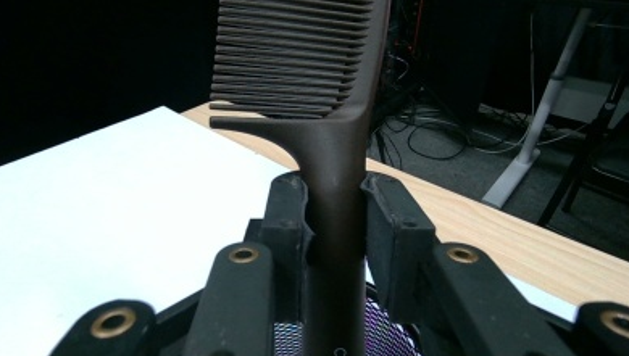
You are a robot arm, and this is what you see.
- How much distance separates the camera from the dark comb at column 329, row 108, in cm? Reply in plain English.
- The distance between the lens and the dark comb at column 329, row 108 is 10.2 cm.
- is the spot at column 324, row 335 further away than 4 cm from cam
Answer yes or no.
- Yes
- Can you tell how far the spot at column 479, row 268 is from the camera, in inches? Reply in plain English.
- In this image, the depth of the spot at column 479, row 268 is roughly 2.7 in.
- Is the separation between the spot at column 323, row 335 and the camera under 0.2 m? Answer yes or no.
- Yes
